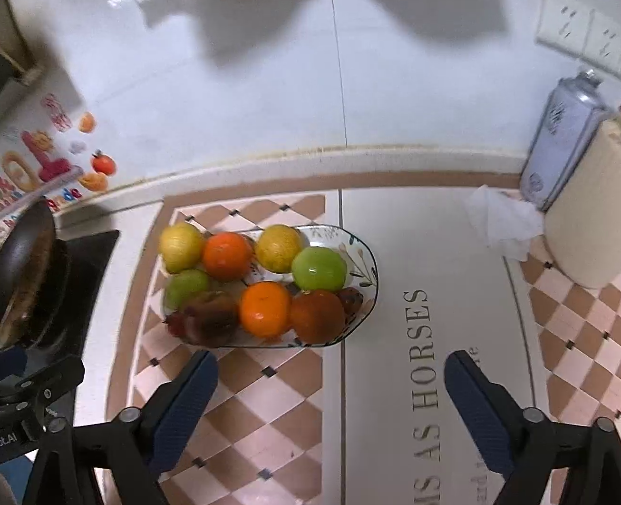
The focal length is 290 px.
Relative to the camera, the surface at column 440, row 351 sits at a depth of 28.9 centimetres.
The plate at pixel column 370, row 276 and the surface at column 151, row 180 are 42.8 centimetres apart.
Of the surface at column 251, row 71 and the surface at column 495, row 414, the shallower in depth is the surface at column 495, row 414.
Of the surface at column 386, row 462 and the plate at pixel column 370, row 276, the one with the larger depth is the plate at pixel column 370, row 276.
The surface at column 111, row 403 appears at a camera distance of 30.5 centimetres.
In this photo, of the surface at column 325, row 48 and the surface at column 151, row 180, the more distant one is the surface at column 151, row 180.
